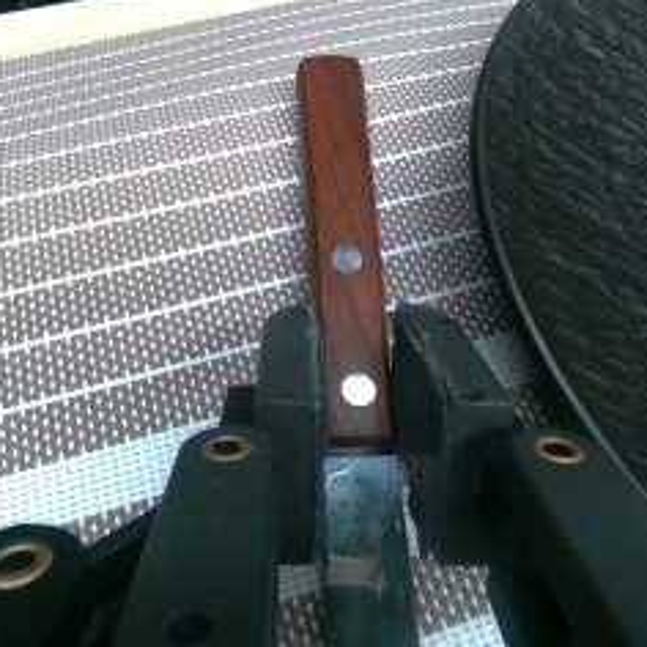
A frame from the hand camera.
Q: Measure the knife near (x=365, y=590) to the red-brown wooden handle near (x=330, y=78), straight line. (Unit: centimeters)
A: 10 cm
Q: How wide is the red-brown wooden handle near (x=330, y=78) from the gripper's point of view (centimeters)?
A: 1 cm
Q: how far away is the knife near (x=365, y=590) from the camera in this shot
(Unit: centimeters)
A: 8 cm
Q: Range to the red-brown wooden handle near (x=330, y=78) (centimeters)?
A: 12 cm
